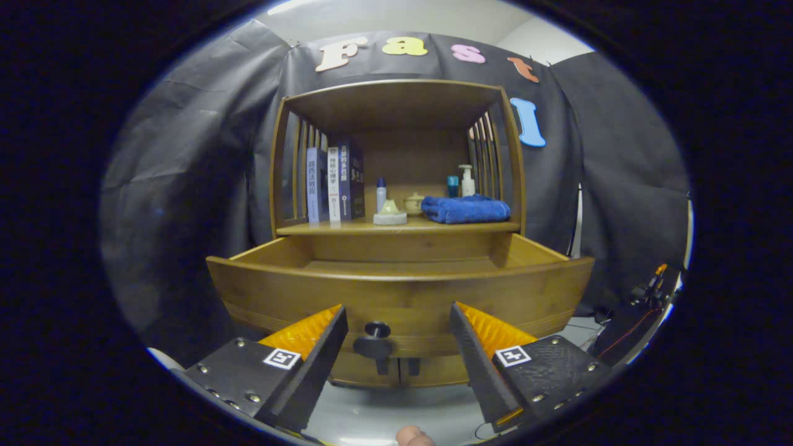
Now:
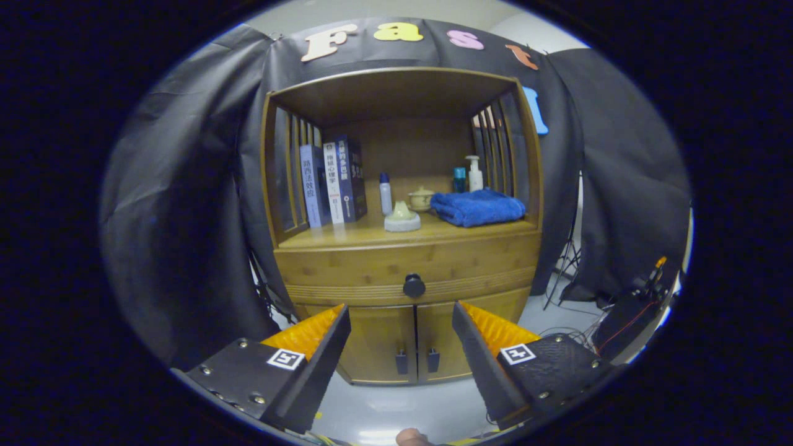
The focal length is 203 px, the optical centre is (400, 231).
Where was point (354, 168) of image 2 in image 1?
[354, 171]
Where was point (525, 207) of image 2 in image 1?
[509, 209]
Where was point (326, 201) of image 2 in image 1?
[326, 199]
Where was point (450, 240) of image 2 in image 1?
[430, 232]
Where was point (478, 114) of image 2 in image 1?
[473, 126]
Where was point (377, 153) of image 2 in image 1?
[378, 160]
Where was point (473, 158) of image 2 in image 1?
[466, 167]
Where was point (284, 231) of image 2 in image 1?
[283, 220]
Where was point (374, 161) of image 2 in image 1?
[374, 168]
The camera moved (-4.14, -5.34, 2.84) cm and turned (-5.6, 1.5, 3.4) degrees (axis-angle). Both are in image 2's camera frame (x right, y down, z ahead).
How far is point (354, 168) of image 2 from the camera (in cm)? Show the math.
Same point in image 1: (354, 171)
Lens distortion: too large to triangulate
Depth ≈ 54.2 cm
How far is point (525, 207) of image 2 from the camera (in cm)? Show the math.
Same point in image 1: (509, 209)
Lens distortion: too large to triangulate
Depth ≈ 39.2 cm
